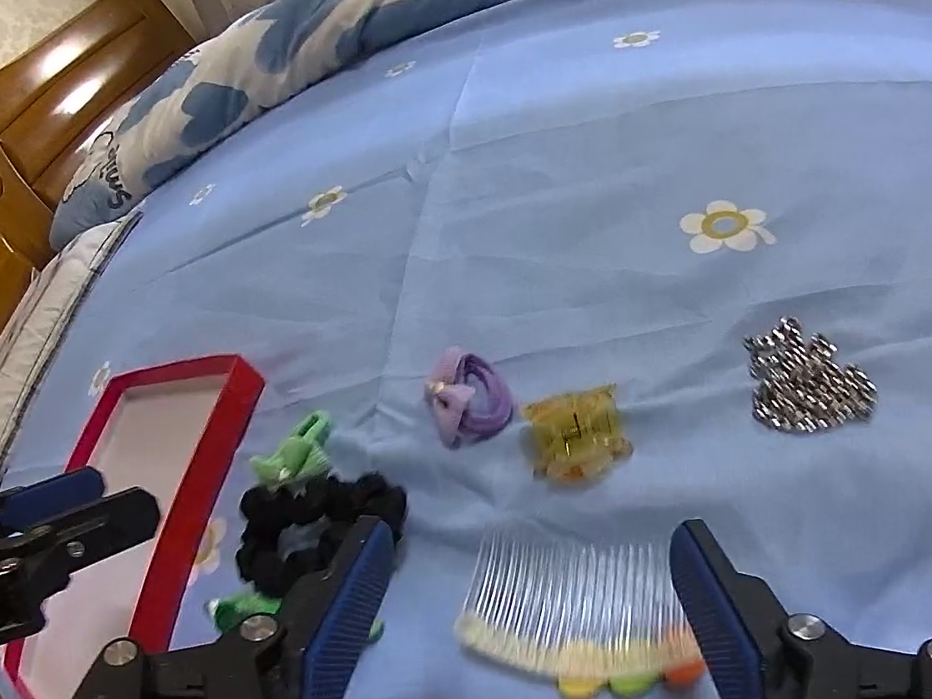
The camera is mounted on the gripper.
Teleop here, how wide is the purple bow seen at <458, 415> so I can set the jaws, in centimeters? From the image, the width of the purple bow seen at <458, 415> is estimated at 3 centimeters.
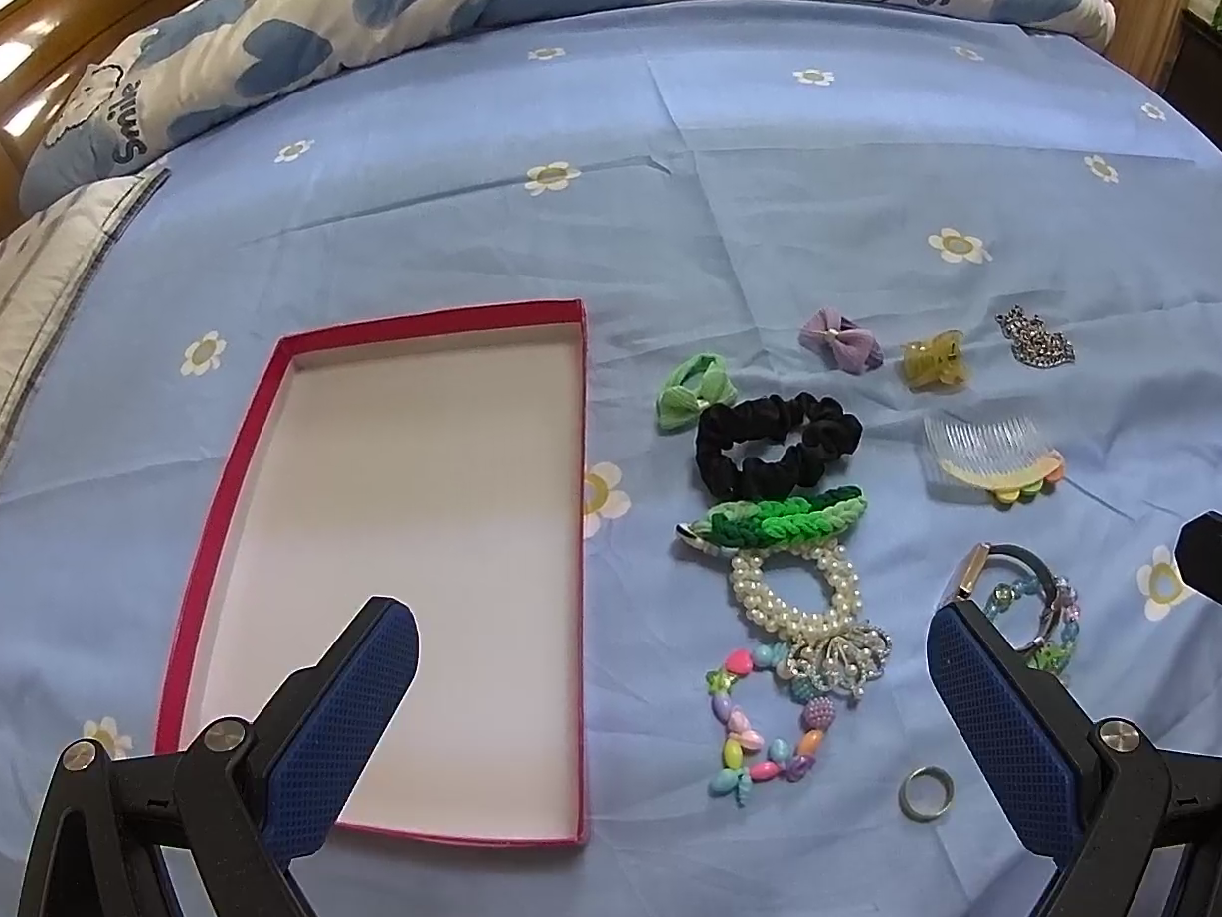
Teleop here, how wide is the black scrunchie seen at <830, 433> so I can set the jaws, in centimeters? From the image, the width of the black scrunchie seen at <830, 433> is estimated at 8 centimeters.
